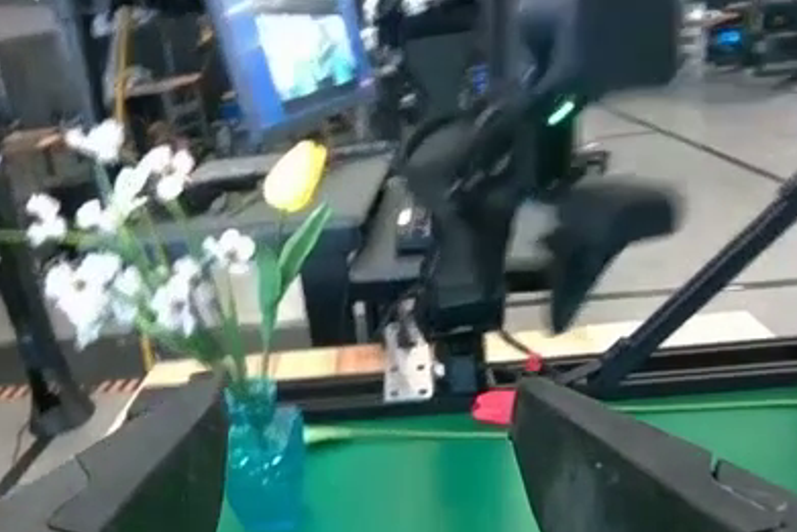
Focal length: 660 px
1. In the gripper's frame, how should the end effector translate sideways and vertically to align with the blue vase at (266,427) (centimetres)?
5.2 to the left, 23.4 down
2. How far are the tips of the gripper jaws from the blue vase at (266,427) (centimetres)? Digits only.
44.1
